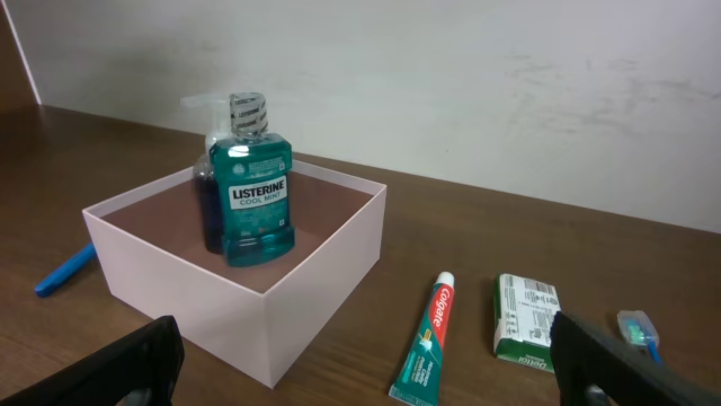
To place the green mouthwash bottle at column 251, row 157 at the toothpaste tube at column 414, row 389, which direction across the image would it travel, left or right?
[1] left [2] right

[2]

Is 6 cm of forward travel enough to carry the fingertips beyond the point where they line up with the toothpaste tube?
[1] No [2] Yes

[1]

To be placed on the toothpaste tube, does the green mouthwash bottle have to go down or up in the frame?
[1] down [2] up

[1]

